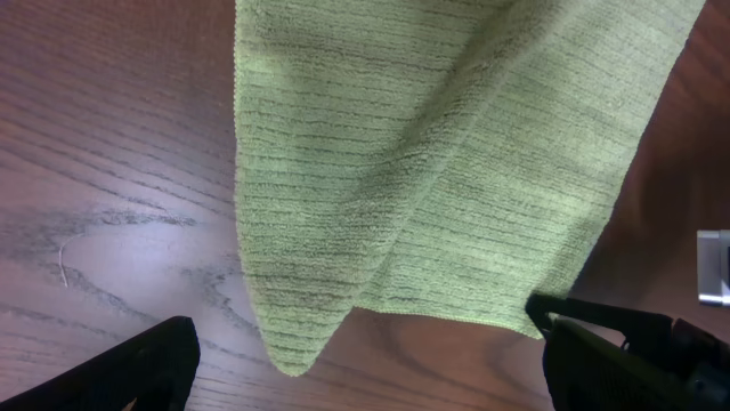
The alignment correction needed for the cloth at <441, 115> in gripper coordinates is 4.3cm to the right and 2.5cm up.
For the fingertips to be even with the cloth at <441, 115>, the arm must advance 14.4cm.
